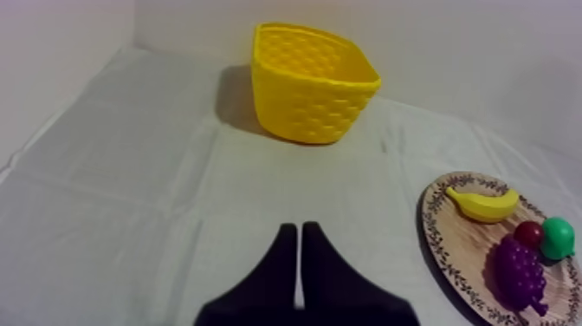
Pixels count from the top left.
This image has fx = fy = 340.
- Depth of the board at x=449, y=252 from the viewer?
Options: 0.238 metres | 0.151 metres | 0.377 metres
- 0.377 metres
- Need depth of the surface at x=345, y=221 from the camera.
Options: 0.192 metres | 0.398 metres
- 0.398 metres
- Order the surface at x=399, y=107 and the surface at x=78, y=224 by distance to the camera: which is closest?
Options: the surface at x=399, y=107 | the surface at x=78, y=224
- the surface at x=78, y=224
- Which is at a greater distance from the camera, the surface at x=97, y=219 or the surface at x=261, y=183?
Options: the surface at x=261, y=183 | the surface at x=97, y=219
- the surface at x=261, y=183
